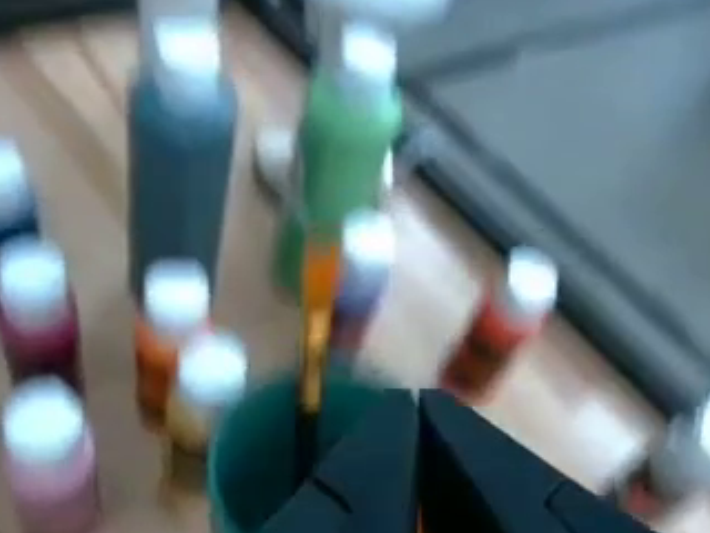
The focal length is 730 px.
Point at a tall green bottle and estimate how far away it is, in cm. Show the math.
Position in the image: (353, 116)
Opposite edges: (298, 152), (380, 171)
Apparent size = sqrt((380 - 298)^2 + (171 - 152)^2) = 84 px
Physical size ≈ 4.2 cm
Distance = focal length * physical size / apparent size = 730 * 4.2 / 84 = 36.5 cm
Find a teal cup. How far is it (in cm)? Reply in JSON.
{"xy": [249, 449], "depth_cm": 26.8}
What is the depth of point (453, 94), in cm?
213.9
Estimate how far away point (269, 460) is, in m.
0.28
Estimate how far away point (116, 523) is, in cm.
33.6
